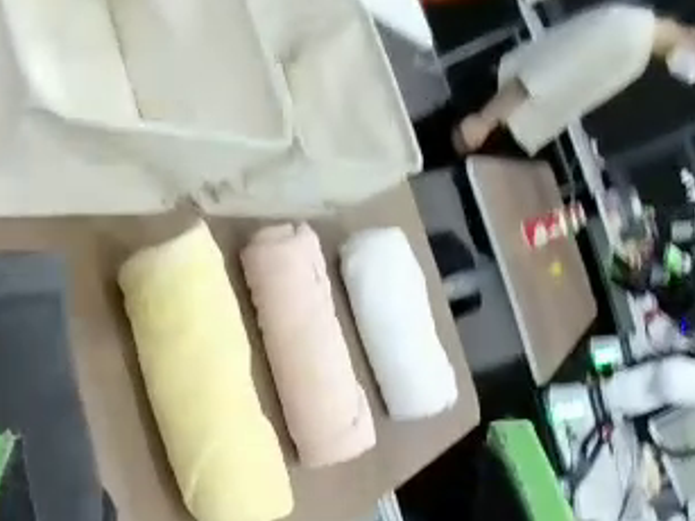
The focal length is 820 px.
Prompt: By how much does the camera's distance to the yellow towel at (202, 379) exceed its distance to the grey towel at (21, 413)?
[A] 13in [B] 3in [C] 7in
Response: [C] 7in

Prompt: In this photo, does the point at (213, 343) lie less than 12in from the point the shot was taken from?
[A] Yes [B] No
Response: [B] No

Prompt: Range to the point at (576, 295)?
[A] 114in [B] 210in
Response: [A] 114in

